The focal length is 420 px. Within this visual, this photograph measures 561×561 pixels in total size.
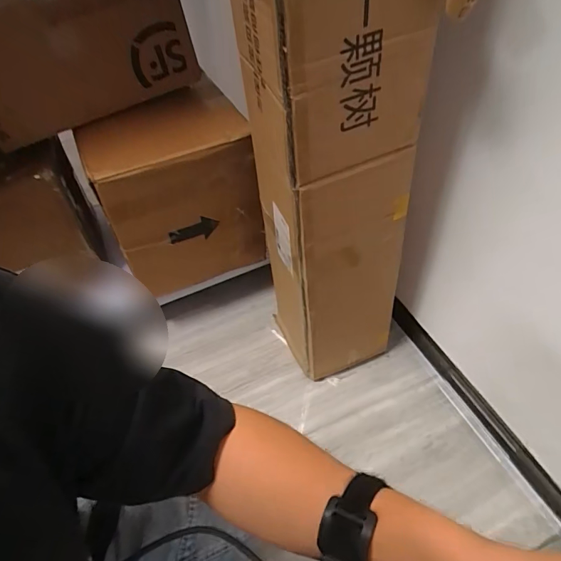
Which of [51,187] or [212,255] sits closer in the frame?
[51,187]

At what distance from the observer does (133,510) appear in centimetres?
47.9

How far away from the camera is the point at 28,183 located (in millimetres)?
802

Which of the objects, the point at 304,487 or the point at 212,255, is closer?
the point at 304,487

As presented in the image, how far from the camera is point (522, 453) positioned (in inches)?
32.62

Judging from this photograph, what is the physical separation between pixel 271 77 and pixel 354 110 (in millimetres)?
107

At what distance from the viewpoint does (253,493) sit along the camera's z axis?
0.312 meters

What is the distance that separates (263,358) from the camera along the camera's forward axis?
1.012 metres

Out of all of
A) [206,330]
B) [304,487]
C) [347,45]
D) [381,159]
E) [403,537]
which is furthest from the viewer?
[206,330]

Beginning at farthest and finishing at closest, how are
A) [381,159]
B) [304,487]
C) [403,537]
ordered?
[381,159] > [304,487] > [403,537]

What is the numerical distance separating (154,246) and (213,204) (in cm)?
14.2

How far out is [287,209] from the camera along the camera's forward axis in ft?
2.380

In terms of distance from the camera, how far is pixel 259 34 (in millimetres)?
474

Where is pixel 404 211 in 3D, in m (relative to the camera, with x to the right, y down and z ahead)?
(0.201, -0.111, 0.679)

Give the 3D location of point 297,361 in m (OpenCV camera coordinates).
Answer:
(0.039, 0.191, 0.988)

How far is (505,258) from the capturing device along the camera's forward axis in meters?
0.828

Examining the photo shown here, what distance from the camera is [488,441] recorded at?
86.7 centimetres

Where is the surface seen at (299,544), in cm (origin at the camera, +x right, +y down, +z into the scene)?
(1.3, 18.8, 29.8)

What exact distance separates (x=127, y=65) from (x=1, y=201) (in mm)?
360

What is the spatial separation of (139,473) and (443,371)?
2.714 feet

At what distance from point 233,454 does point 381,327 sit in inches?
25.16

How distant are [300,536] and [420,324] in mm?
759

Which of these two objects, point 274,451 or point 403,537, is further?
point 274,451
